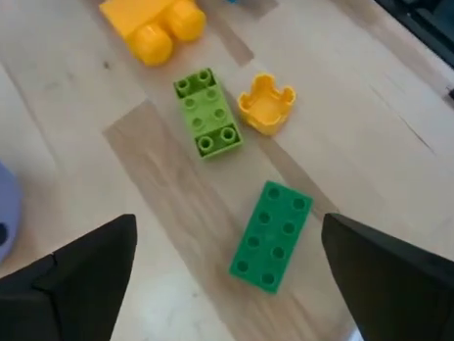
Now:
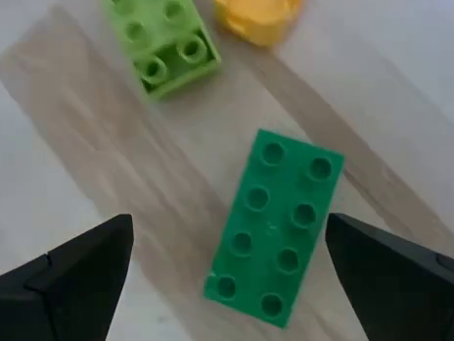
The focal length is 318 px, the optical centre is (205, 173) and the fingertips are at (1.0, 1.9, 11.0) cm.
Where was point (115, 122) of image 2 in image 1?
[176, 171]
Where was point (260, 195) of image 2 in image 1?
[265, 216]
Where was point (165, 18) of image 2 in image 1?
[214, 116]
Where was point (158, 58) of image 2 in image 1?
[209, 137]
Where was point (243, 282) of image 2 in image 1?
[252, 264]
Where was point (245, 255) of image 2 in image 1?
[255, 248]
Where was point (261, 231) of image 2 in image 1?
[265, 235]
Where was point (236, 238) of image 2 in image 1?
[250, 239]
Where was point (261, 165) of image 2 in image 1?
[267, 199]
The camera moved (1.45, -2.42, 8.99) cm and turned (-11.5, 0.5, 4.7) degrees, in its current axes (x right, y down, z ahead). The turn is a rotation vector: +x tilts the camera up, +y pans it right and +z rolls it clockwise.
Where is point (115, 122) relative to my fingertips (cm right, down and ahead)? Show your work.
Same point in image 1: (176, 171)
Lens distortion: small
With the camera's turn undone = (176, 171) rotated by (11.5, -0.5, -4.7) degrees = (170, 109)
Parallax in x = 170 - 115 = 55 px
Pixels from centre = 170 - 205 = -35 px
Depth = (focal length * move right - pixels from centre * move ahead) / parallax = (318 * 1.45 - (-35) * 8.99) / 55 = (461.1 - (-314.65)) / 55 = 775.75 / 55 = 14.1 cm
Right of the camera = (x - centre x) * depth / focal length = (115 - 205) * 14.1 / 318 = -4.0 cm
Down from the camera = (y - centre y) * depth / focal length = (122 - 173) * 14.1 / 318 = -2.3 cm
From the fingertips = (right, down, depth) - fingertips = (-4.0, -2.3, 14.1) - (1.0, 1.9, 11.0) = (-5.0, -4.2, 3.1) cm
Would the fingertips close on that exact spot? no
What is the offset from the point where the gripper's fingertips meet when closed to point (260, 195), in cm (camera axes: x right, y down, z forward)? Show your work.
Same point in image 1: (265, 216)
Lens distortion: small
With the camera's turn undone = (265, 216) rotated by (11.5, -0.5, -4.7) degrees = (262, 147)
Parallax in y = 147 - 195 = -48 px
Pixels from centre = 147 - 173 = -26 px
Depth = (focal length * move down - pixels from centre * move ahead) / parallax = (318 * (-2.42) - (-26) * 8.99) / (-48) = (-769.56 - (-233.74)) / (-48) = -535.82 / (-48) = 11.2 cm
Right of the camera = (x - centre x) * depth / focal length = (260 - 205) * 11.2 / 318 = 1.9 cm
Down from the camera = (y - centre y) * depth / focal length = (195 - 173) * 11.2 / 318 = 0.8 cm
From the fingertips = (right, down, depth) - fingertips = (1.9, 0.8, 11.2) - (1.0, 1.9, 11.0) = (0.9, -1.1, 0.2) cm
Would the fingertips close on that exact spot? maybe
